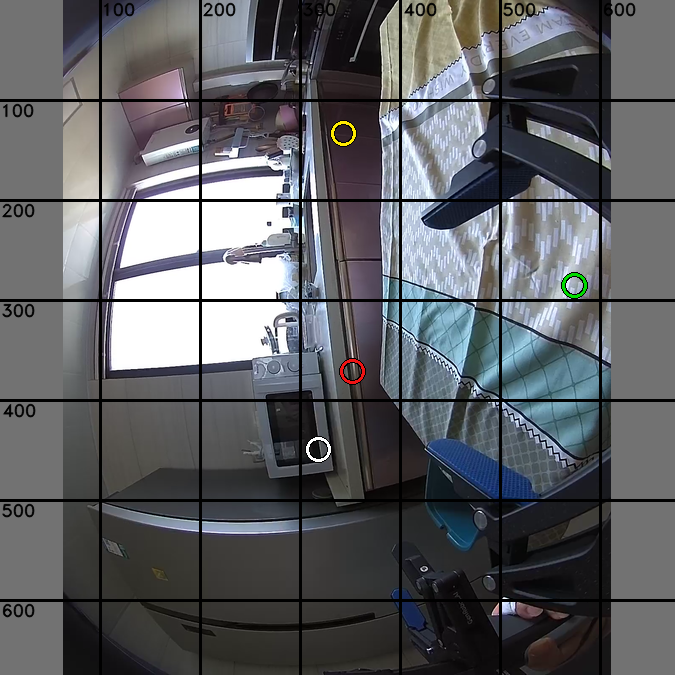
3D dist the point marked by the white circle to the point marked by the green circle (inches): 36.1
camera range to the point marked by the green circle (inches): 5.5
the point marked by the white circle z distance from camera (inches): 34.5
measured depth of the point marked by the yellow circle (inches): 36.0
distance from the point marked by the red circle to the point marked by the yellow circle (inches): 40.8
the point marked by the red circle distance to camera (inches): 29.2
